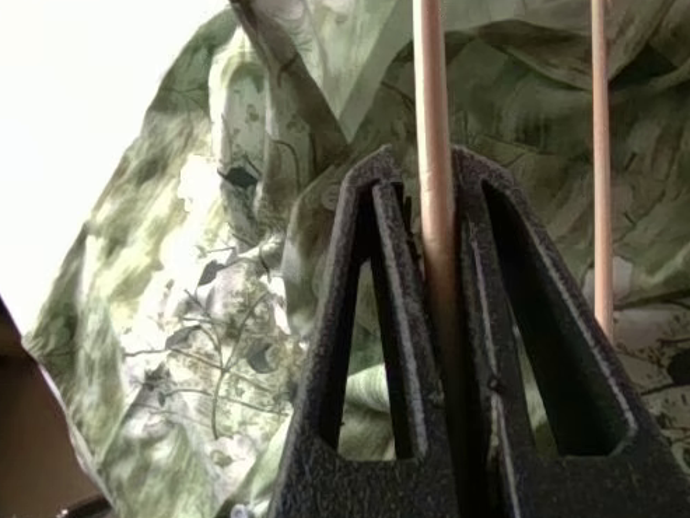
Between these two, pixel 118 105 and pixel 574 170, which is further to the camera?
pixel 118 105

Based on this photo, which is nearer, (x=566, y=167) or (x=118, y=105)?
(x=566, y=167)

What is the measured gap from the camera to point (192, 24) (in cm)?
62.3

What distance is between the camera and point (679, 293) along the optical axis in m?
0.357

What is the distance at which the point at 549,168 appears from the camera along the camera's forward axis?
40.4 centimetres

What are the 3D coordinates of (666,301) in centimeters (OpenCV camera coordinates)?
(13.0, 1.7, 36.1)

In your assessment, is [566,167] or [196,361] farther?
[196,361]

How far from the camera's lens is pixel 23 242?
685mm

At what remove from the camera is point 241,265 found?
0.524 m

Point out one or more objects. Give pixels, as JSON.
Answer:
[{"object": "rod", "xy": [431, 59]}]

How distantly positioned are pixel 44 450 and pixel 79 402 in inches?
39.91

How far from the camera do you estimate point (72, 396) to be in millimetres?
617

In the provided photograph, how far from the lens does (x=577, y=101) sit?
398 mm

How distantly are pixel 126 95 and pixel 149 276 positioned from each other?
0.146 m

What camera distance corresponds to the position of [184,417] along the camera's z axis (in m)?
0.526

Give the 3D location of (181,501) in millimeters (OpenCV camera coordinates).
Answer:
(-94, 138, 524)

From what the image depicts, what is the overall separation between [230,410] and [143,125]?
216 millimetres
